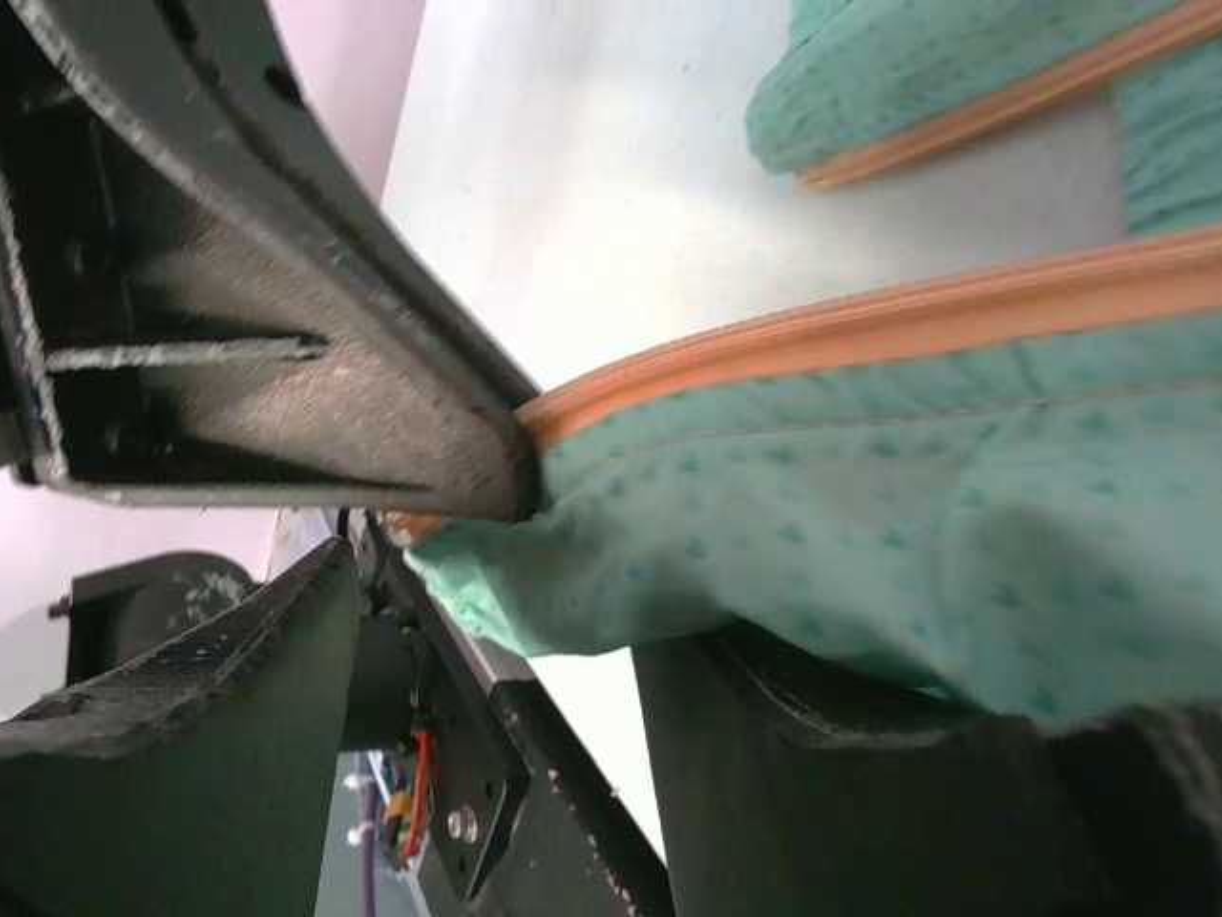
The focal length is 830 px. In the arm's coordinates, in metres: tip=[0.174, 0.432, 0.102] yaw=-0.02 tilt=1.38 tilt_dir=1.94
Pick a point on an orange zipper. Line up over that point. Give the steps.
Orange zipper: pixel (1163, 39)
Spot straight below the gripper: (860, 578)
Offset right in the picture ≈ 0.079 m
Offset up in the picture ≈ 0.084 m
Picture right, in the arm's axes = (cos(yaw), sin(yaw)) = (cos(-0.02), sin(-0.02)) = (1.000, -0.020)
Picture up, in the arm's axes = (-sin(yaw), cos(yaw)) = (0.020, 1.000)
Move = offset right × picture right + offset up × picture up = 0.079 × (1.000, -0.020) + 0.084 × (0.020, 1.000) = (0.081, 0.082) m
Target = tip + move = (0.174, 0.432) + (0.081, 0.082) = (0.255, 0.514) m
Distance to move = √(0.081² + 0.082²) = 0.115 m
Lined up before moving (within 0.02 m)? 0.115 ≥ 0.02, so no
